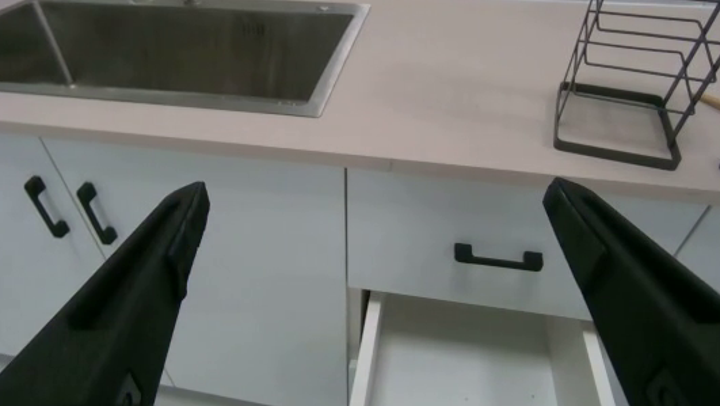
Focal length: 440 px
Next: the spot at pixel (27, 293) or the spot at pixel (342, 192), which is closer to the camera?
the spot at pixel (342, 192)
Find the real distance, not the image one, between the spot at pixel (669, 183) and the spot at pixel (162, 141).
around 528 mm
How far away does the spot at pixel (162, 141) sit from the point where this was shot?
around 494 mm
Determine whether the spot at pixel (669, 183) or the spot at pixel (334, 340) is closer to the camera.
the spot at pixel (669, 183)
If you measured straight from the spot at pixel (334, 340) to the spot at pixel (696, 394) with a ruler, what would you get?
around 675 mm
